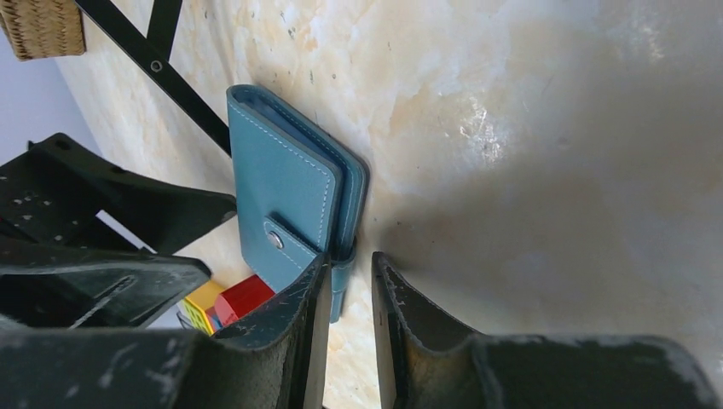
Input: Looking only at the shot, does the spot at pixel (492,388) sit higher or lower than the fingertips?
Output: Lower
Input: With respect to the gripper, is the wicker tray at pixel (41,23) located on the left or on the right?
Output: Left
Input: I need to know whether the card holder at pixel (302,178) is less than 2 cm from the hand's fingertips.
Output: No
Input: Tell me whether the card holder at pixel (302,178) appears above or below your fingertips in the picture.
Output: Above
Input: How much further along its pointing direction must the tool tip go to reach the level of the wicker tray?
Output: 29.8 cm
